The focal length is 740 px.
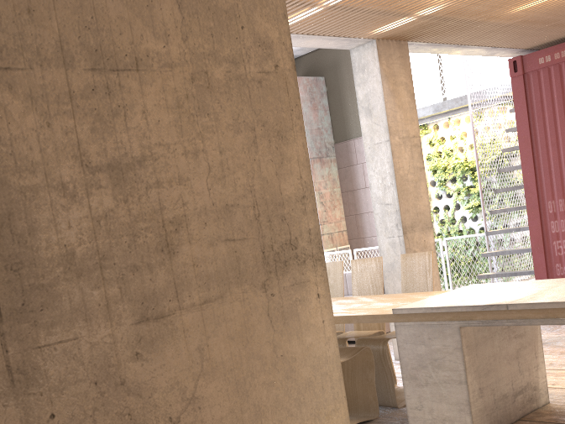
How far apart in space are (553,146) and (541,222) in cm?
95

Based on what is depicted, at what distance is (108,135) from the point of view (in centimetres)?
281

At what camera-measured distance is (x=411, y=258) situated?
21.3ft

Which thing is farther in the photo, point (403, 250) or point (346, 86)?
point (346, 86)

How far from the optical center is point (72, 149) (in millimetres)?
2692

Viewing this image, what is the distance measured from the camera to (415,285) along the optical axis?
21.1 feet

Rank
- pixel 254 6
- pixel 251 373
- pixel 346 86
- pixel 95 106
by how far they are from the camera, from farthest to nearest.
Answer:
pixel 346 86
pixel 254 6
pixel 251 373
pixel 95 106

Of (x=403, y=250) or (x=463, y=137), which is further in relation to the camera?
(x=463, y=137)

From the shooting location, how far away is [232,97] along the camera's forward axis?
3269 mm

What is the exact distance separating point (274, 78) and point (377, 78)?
440cm

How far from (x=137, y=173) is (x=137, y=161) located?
5 cm

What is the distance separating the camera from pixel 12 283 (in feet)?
8.03

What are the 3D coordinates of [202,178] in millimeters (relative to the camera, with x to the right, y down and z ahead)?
(-332, -137, 3096)

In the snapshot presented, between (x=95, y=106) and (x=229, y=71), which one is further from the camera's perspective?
(x=229, y=71)

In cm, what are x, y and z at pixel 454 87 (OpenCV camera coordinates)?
(286, -204, 1306)

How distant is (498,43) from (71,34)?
720 centimetres

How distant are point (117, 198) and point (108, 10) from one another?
0.71 meters

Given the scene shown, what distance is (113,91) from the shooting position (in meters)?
2.85

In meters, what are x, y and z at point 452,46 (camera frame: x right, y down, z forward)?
(1.87, -1.81, 8.74)

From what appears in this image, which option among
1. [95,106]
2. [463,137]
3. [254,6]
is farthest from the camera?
[463,137]

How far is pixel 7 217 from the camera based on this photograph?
247cm

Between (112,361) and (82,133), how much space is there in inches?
33.3

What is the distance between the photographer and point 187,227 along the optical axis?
9.86 feet
